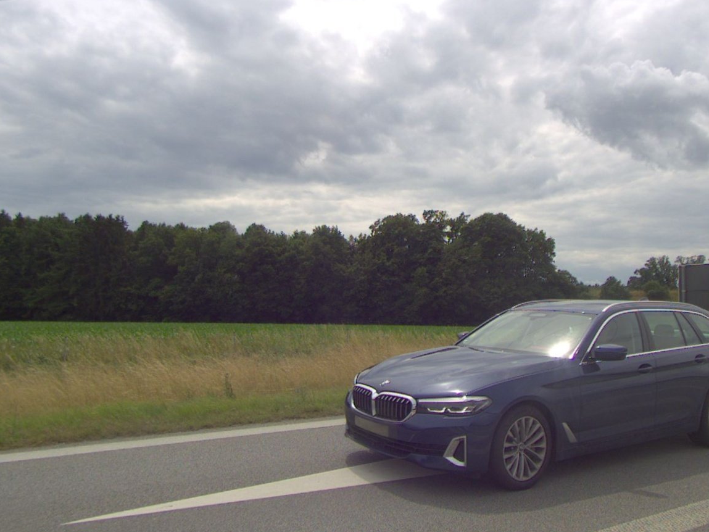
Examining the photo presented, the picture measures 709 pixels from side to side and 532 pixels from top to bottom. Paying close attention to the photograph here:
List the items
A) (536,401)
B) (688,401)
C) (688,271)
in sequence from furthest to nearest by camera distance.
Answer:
1. (688,271)
2. (688,401)
3. (536,401)

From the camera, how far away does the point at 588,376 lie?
212 inches

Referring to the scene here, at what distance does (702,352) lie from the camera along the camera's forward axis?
6461 mm

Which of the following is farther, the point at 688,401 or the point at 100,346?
the point at 100,346

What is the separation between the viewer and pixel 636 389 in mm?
5653

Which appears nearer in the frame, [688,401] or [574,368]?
[574,368]

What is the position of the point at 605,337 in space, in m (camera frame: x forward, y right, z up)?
(7.32, 3.02, -0.83)

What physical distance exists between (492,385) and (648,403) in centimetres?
159

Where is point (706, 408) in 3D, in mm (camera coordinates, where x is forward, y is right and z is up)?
(6418, 3725, -1460)

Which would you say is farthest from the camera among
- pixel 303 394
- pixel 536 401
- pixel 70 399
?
pixel 70 399

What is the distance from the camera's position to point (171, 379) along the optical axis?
10433mm

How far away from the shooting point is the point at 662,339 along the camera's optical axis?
19.5 ft

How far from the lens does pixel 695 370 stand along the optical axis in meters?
6.20

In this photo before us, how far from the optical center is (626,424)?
5.75 m

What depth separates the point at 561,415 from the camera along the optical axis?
17.0 ft

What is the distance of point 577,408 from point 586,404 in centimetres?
8

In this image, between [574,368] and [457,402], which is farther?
[457,402]

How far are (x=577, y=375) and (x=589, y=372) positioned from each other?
151mm

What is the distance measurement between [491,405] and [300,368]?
8318 mm

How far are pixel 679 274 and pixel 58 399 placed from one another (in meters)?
17.9

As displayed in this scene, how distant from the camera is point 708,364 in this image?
634 cm

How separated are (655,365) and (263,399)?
4.90 metres

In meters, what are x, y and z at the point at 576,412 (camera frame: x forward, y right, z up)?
(5.25, 1.93, -1.23)
